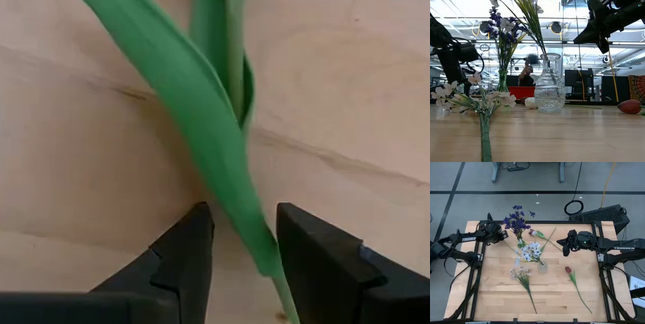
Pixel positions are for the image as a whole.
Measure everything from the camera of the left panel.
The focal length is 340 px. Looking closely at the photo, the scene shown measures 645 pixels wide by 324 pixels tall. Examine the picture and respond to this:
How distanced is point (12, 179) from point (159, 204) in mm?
41

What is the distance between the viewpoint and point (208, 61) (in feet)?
0.32

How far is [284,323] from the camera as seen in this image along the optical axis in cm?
11.9

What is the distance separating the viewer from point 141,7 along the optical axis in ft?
0.30

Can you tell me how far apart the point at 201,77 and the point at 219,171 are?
0.091 feet

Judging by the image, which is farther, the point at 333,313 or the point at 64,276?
the point at 64,276

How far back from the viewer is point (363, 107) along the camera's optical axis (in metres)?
0.12

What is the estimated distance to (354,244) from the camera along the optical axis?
0.244 feet

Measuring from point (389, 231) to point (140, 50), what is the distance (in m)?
0.11

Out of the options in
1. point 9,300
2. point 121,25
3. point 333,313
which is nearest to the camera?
point 9,300

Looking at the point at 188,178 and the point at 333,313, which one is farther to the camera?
the point at 188,178

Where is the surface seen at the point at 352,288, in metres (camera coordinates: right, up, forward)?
(0.025, -0.022, 0.061)

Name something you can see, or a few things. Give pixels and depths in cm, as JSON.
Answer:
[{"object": "green leaf", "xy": [186, 86], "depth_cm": 9.3}]

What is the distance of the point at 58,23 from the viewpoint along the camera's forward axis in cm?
9.0

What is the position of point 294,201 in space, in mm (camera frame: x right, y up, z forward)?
(27, -14, 118)

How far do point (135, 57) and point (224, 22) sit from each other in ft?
0.10

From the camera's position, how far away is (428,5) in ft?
0.43

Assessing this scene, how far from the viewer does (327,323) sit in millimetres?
72
